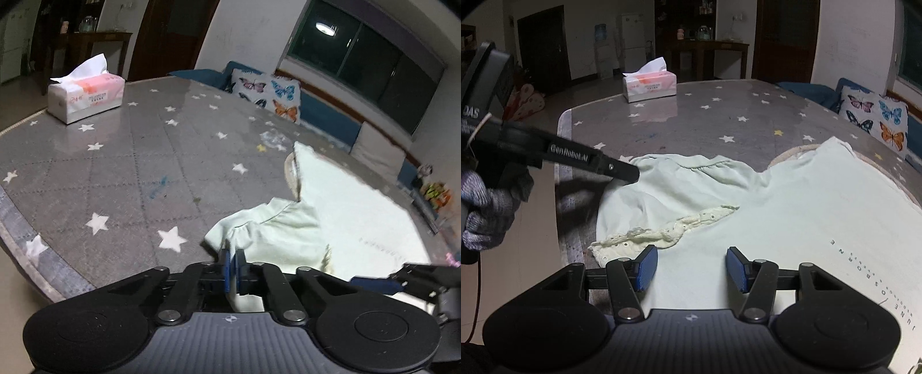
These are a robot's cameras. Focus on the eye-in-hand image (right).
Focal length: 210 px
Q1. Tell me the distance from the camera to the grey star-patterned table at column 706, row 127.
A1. In camera coordinates, the grey star-patterned table at column 706, row 127 has a depth of 0.355 metres.

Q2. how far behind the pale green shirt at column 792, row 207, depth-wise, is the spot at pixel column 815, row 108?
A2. The distance from the camera to the spot at pixel column 815, row 108 exceeds that to the pale green shirt at column 792, row 207 by 0.279 metres.

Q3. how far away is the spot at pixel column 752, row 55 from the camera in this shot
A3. The camera is separated from the spot at pixel column 752, row 55 by 2.180 metres.

